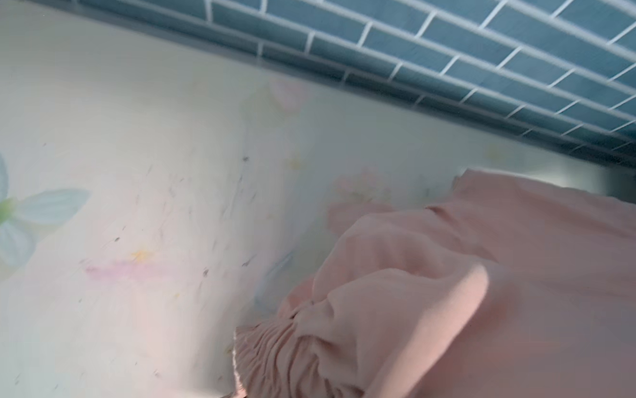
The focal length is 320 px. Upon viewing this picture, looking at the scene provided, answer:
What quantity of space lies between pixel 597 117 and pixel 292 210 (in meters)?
0.516

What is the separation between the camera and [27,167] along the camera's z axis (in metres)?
0.355

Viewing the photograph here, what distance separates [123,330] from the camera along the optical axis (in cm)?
32.9

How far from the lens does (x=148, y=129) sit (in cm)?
39.4

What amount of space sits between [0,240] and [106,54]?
0.703 feet

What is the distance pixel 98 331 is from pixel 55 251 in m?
0.084

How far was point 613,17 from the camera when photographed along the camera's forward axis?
1.130 ft

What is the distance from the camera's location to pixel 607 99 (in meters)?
0.457

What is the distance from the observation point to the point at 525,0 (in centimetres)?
34.2

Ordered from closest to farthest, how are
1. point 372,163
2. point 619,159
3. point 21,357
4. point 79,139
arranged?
point 21,357 < point 79,139 < point 372,163 < point 619,159

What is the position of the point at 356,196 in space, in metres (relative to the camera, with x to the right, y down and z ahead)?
(0.054, -0.001, 0.432)

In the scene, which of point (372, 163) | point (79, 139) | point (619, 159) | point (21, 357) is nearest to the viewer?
point (21, 357)

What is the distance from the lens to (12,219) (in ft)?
1.108

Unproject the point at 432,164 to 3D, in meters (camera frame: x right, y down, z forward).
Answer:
(0.176, -0.047, 0.479)

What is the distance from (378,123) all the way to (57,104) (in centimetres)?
37.7

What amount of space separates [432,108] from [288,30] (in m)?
0.247

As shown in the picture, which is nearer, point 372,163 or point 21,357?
point 21,357

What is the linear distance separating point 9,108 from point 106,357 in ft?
0.841

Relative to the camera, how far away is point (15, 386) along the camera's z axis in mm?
299

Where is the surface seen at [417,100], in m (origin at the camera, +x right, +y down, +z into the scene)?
(0.160, -0.144, 0.506)

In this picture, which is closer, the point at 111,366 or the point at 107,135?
the point at 111,366

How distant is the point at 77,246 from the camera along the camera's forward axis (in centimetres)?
34.3

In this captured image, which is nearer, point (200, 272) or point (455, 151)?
point (200, 272)
